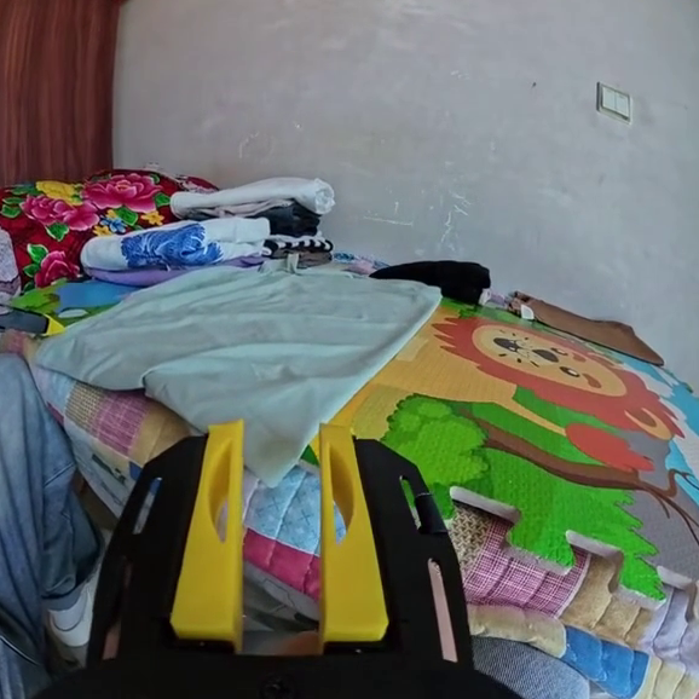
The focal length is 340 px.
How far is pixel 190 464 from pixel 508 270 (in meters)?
1.415

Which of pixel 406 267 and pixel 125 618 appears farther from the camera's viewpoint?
pixel 406 267

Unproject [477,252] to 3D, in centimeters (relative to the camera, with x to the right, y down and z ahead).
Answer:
(50.1, -38.9, 130.8)

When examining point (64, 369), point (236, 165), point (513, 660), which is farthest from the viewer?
point (236, 165)

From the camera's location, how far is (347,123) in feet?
4.259

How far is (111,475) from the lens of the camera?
16.93 inches

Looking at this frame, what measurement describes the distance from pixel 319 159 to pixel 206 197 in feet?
1.845

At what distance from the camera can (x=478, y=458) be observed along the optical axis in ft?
0.921

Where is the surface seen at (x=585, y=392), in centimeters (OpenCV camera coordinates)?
(37.0, 4.5, 47.0)

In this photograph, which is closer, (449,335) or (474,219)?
(449,335)

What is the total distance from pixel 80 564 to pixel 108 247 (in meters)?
0.829

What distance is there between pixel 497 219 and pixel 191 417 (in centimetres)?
131.7

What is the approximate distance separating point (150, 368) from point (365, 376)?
245 mm

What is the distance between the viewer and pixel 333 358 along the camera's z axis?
0.426m

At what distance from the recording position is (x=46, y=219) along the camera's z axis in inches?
31.77

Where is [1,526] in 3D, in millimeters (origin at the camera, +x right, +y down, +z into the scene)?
(-522, 241, 284)

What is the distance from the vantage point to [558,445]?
0.318 meters

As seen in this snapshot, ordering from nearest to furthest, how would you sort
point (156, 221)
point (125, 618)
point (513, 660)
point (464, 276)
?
point (125, 618)
point (513, 660)
point (464, 276)
point (156, 221)

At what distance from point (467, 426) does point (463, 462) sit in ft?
0.203

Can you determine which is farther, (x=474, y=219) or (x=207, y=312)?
(x=474, y=219)

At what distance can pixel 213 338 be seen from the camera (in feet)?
1.468

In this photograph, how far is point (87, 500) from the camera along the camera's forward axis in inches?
26.05

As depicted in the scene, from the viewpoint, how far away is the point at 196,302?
1.981 ft
